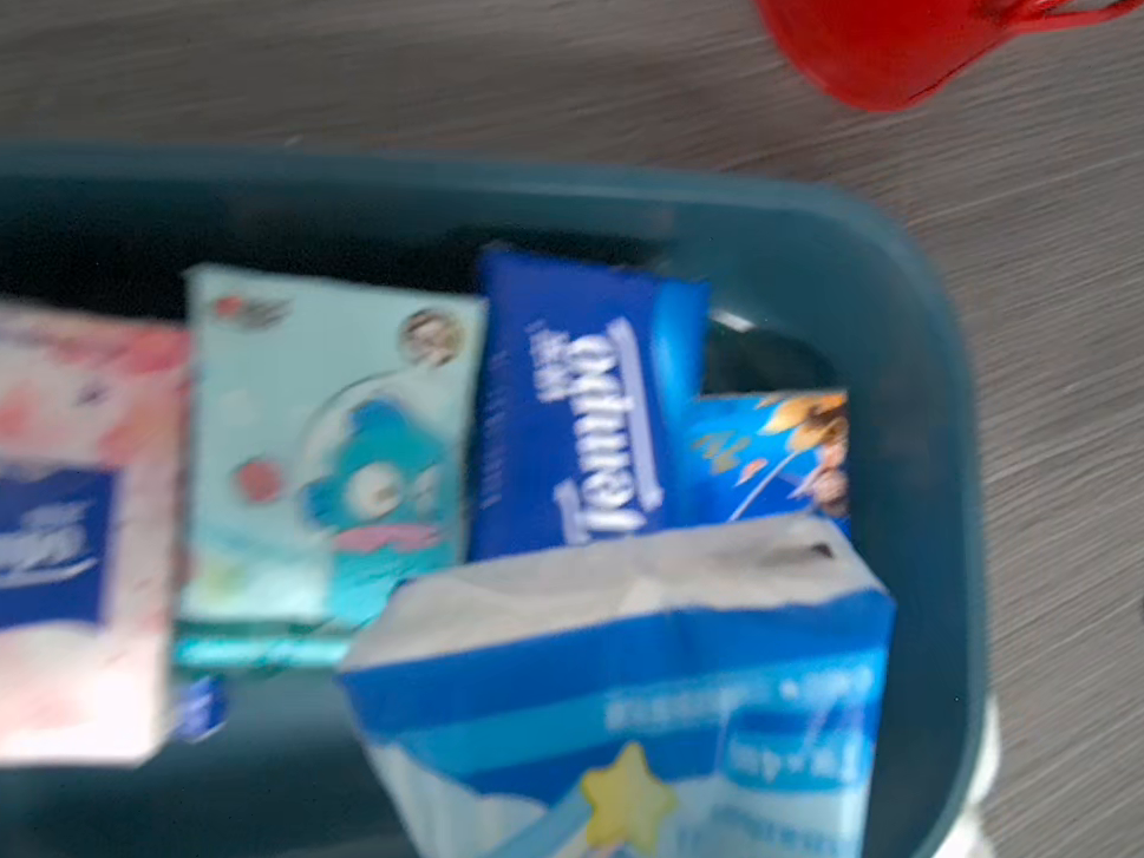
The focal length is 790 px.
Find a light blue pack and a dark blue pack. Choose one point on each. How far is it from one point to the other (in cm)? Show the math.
Light blue pack: at (329, 366), depth ≈ 14.8 cm
Dark blue pack: at (596, 332), depth ≈ 16.8 cm
Difference in the image plane ≈ 5.0 cm
Depth difference = 16.8 − 14.8 = 2.0 cm
Distance = √(difference in the image plane² + depth difference²) = √(5.0² + 2.0²) = 5.4 cm
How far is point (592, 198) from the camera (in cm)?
16.3
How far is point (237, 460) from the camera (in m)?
0.143
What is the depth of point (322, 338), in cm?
14.8
